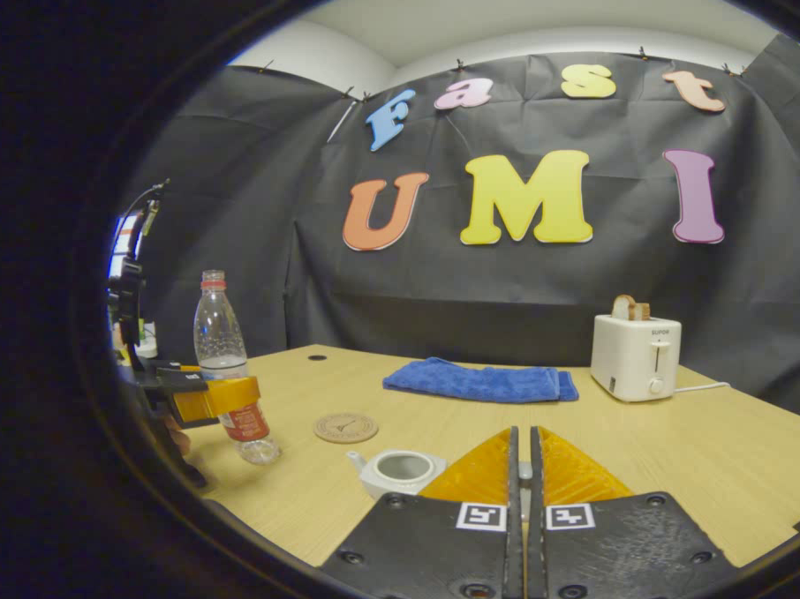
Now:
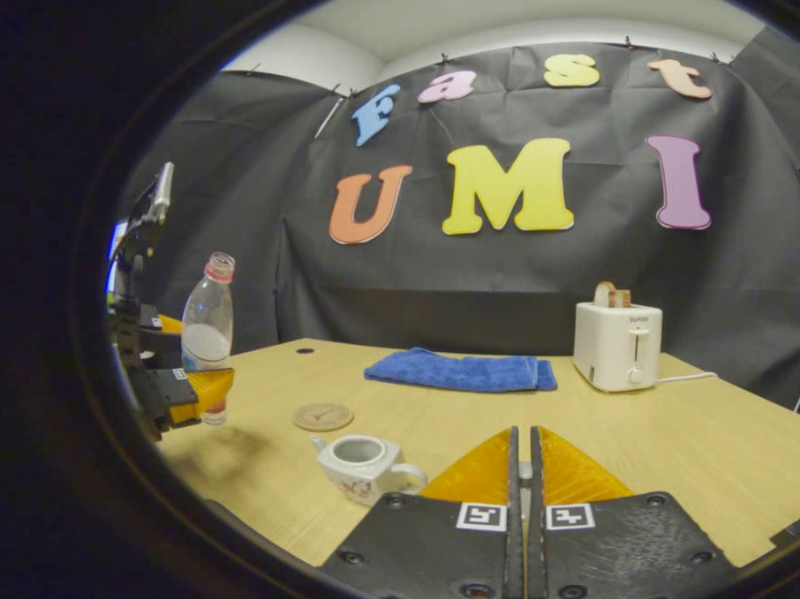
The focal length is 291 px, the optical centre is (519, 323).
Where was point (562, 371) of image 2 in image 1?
[582, 382]
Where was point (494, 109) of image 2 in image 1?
[512, 119]
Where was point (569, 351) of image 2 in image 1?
[586, 362]
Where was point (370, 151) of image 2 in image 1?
[385, 157]
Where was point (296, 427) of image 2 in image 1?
[319, 439]
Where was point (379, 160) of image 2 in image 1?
[394, 166]
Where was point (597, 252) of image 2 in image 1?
[615, 265]
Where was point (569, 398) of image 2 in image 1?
[591, 407]
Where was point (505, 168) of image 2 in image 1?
[524, 179]
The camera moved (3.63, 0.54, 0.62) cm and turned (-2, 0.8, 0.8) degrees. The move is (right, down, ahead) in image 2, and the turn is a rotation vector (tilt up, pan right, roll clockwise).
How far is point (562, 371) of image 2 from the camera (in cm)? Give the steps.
Same point in image 1: (582, 382)
Lens distortion: too large to triangulate
Estimated depth ~ 63.8 cm
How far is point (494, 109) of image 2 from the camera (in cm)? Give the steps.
Same point in image 1: (512, 119)
Lens distortion: too large to triangulate
Estimated depth ~ 70.8 cm
